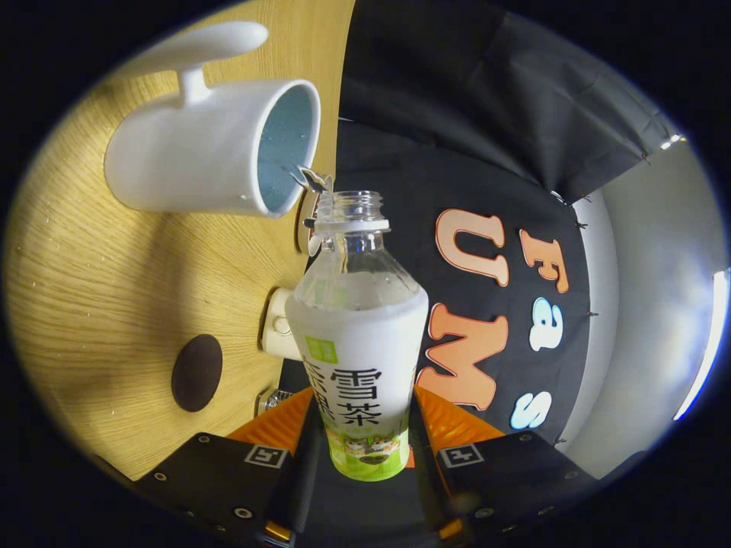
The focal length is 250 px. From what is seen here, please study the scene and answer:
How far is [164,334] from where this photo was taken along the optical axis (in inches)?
6.34

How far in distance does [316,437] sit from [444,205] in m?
0.88

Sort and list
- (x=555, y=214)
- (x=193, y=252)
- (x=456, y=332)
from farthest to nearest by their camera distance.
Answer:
(x=555, y=214), (x=456, y=332), (x=193, y=252)

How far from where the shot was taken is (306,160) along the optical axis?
4.34 inches

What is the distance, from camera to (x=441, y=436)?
0.261 feet

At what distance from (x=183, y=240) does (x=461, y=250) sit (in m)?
0.78

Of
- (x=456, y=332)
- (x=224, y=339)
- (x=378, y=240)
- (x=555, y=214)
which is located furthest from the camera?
(x=555, y=214)

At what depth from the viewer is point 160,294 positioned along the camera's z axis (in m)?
0.16

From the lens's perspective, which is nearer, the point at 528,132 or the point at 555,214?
the point at 528,132

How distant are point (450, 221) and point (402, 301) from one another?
2.669 feet

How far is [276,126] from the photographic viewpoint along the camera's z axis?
3.69 inches

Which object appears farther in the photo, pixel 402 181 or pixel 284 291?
pixel 402 181

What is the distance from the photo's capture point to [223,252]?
25.0 centimetres

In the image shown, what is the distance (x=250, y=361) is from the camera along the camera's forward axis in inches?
13.60

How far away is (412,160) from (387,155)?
98mm

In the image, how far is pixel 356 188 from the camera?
796 mm

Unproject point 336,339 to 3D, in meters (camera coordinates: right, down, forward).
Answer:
(-0.009, 0.025, 0.080)

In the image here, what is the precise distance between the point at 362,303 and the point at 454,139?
104.5cm

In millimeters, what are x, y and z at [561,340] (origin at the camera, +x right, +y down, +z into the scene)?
(823, 309, 771)

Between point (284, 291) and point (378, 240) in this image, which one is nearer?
point (378, 240)

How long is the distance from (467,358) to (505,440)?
68.5 centimetres

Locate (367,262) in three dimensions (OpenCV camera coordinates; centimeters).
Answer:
(0.1, -0.5, 9.0)

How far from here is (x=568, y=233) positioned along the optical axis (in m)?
0.98
